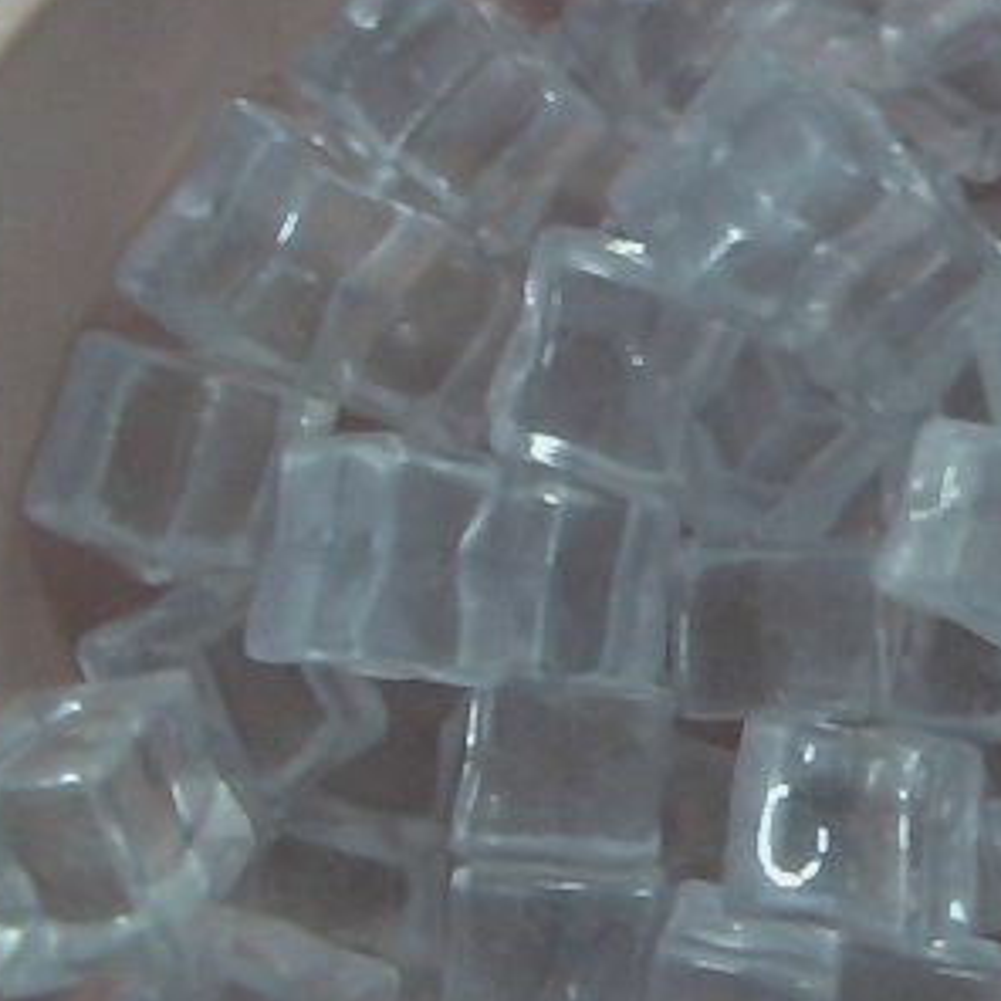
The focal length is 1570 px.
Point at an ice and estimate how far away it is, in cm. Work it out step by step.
Location: (86, 826)
Opposite edges: (29, 694), (134, 965)
Size in the image = √((134 − 29)² + (965 − 694)²) = 291 px
Physical size ≈ 2.9 cm
Distance from the camera = focal length × physical size ÷ size in the image = 1570 × 2.9 ÷ 291 = 15.6 cm
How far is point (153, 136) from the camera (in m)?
0.154
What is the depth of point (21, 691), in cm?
16.2
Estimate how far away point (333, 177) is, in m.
0.159
